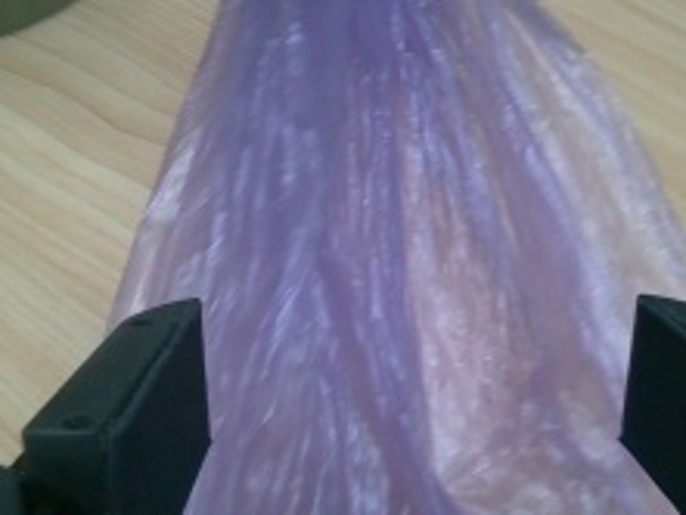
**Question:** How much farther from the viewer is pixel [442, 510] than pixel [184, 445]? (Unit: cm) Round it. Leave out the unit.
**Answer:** 7

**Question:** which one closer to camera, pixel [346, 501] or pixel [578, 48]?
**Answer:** pixel [346, 501]

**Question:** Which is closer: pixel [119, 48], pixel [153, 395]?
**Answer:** pixel [153, 395]

